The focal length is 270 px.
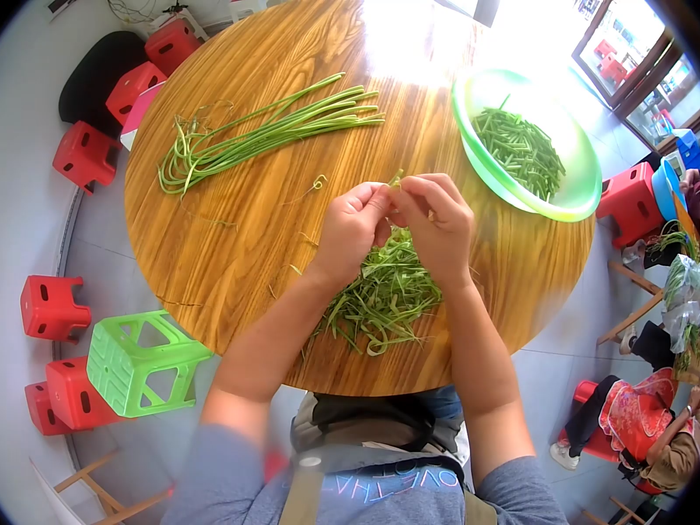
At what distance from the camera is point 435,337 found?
1.116 ft

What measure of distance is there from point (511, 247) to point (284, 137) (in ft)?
1.312

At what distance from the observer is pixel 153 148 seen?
0.412 meters

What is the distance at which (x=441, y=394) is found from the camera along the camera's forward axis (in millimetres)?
415

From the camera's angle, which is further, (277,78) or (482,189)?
(277,78)

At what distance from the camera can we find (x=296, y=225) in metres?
0.371

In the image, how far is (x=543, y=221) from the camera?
0.367 metres

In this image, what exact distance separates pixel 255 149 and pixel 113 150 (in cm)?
161.8

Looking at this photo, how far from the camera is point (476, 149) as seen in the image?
0.955 ft

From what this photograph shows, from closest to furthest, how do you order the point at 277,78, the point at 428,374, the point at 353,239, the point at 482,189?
the point at 353,239 < the point at 428,374 < the point at 482,189 < the point at 277,78

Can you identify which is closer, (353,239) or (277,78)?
(353,239)

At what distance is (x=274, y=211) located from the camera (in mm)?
378

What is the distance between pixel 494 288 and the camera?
351 millimetres

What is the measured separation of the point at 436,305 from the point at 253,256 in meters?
0.262

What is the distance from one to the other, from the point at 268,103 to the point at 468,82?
355 millimetres

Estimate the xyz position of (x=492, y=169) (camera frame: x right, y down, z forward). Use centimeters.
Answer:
(18.0, -11.8, 28.9)

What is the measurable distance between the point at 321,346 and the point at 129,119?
1.249 metres

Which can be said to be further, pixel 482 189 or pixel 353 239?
pixel 482 189

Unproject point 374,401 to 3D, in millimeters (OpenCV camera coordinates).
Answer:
(46, 245, 429)

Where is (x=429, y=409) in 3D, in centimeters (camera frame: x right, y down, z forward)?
(14.6, 26.1, 41.4)

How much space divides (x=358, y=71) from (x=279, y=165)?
0.265m

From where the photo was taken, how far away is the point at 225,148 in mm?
394

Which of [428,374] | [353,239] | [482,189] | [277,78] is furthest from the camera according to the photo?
[277,78]
